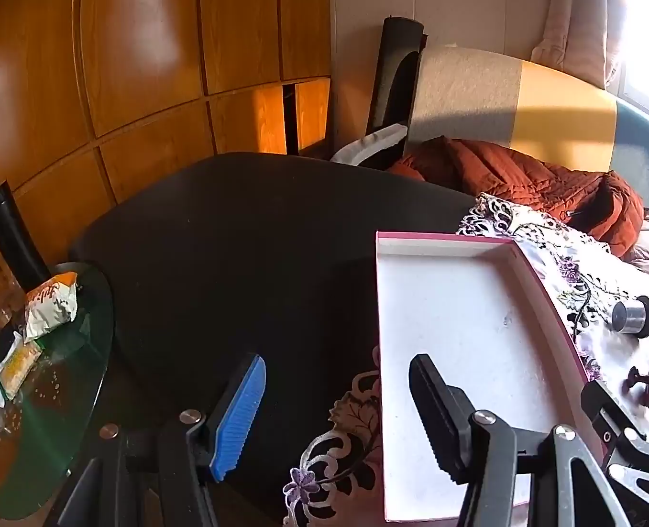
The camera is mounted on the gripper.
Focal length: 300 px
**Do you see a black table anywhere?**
yep

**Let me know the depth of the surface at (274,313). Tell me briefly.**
I'd say 29.8 centimeters.

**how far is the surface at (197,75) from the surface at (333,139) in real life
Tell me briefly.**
Close to 86.9 centimeters.

